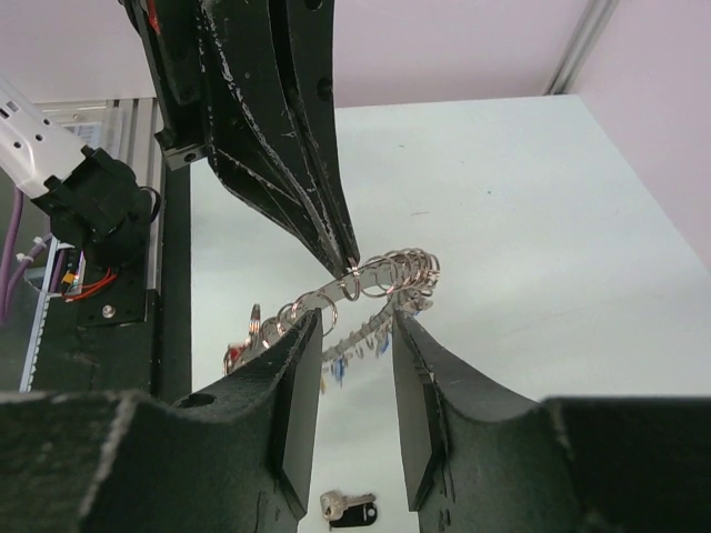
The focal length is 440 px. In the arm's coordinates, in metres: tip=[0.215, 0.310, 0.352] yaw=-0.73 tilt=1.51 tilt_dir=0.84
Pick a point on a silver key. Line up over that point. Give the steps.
Silver key: pixel (334, 504)
Where the gripper would land: (326, 487)
Gap right in the image ~ 0.008 m
Gap up in the image ~ -0.015 m
Image right, in the arm's axes = (cos(yaw), sin(yaw)) = (cos(-0.73), sin(-0.73)) = (0.745, -0.667)
Image up, in the arm's axes = (-sin(yaw), cos(yaw)) = (0.667, 0.745)
Move = gap right * image right + gap up * image up = 0.008 * (0.745, -0.667) + (-0.015) * (0.667, 0.745) = (-0.004, -0.017) m
Target = tip + move = (0.215, 0.310) + (-0.004, -0.017) = (0.211, 0.293) m
Length of the move = sqrt((-0.004)**2 + (-0.017)**2) = 0.017 m
Lined up already (within 0.02 m)? 0.017 < 0.02, so yes
